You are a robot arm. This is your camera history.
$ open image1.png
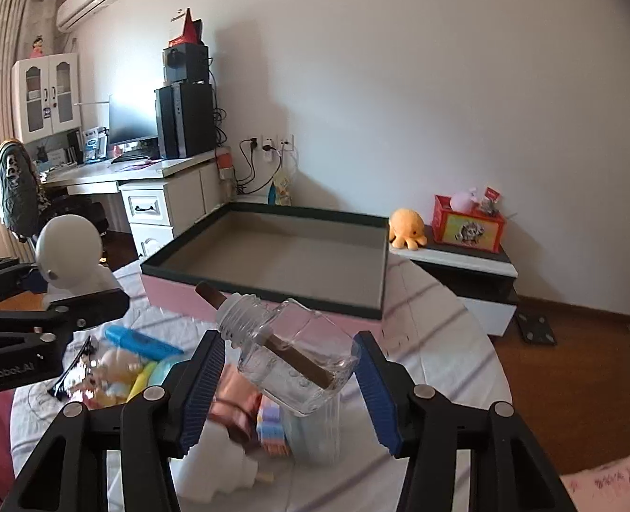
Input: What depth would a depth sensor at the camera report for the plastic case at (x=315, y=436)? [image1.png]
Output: 158 mm
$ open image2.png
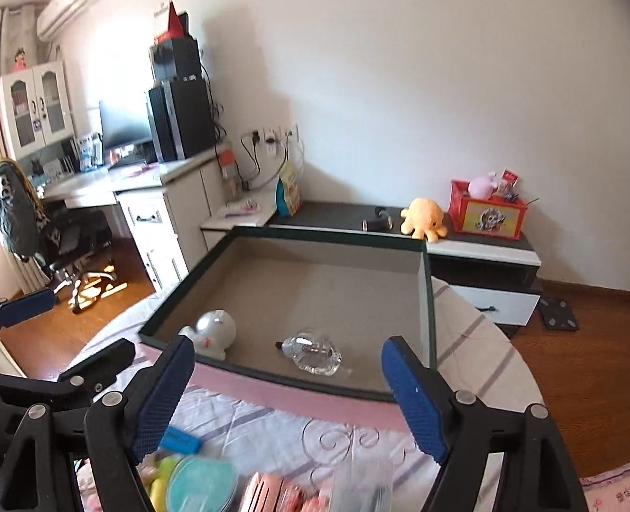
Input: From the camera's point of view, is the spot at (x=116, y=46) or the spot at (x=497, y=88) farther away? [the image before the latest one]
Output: The spot at (x=116, y=46)
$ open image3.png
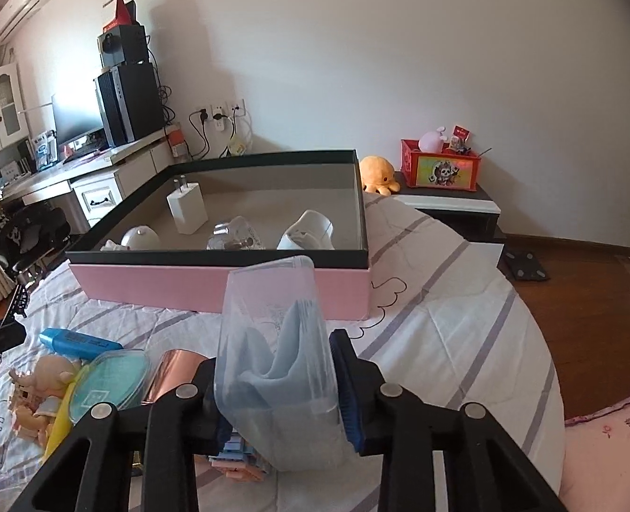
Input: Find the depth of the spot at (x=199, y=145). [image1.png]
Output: 1273 mm
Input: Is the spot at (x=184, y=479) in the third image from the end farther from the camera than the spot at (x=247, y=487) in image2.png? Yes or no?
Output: No
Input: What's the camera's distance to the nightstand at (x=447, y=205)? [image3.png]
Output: 1028 mm
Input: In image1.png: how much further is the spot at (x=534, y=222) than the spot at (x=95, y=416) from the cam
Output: 1177 mm
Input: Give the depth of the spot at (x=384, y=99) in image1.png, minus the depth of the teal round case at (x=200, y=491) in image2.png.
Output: 1051 mm
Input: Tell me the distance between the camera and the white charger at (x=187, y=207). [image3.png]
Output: 302 mm
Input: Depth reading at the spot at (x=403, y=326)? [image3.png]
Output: 195 mm
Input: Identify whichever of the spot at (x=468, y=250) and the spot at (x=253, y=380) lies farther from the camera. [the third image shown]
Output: The spot at (x=468, y=250)
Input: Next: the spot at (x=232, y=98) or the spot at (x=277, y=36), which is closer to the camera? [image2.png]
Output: The spot at (x=277, y=36)
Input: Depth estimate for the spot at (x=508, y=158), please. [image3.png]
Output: 1209 mm
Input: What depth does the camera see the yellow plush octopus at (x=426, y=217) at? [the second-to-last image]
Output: 1053 mm
